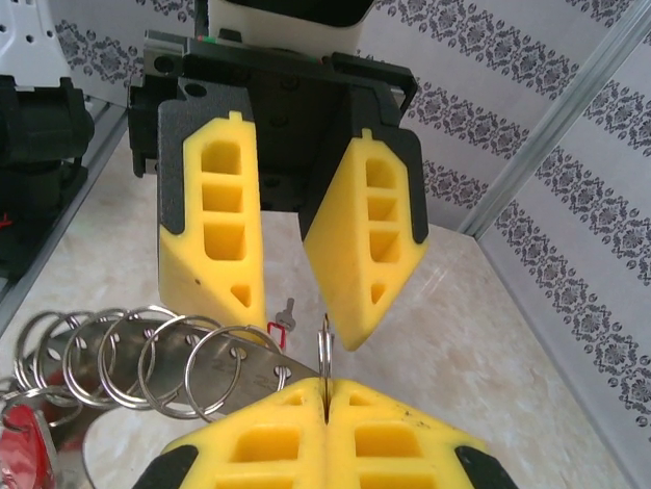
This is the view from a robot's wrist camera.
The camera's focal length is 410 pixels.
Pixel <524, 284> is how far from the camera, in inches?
The z-distance from the camera to pixel <524, 284> is 31.0in.
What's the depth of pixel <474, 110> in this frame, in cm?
From the viewpoint of this photo, pixel <474, 110> is 77.4cm away.
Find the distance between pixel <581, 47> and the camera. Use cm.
The estimated depth of pixel <581, 47> from the camera is 71.8cm.
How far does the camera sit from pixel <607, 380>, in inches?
From where the picture was taken, pixel <607, 380> is about 23.7in away.
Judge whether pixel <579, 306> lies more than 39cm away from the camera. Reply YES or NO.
YES
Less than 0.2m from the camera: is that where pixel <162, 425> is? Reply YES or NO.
NO
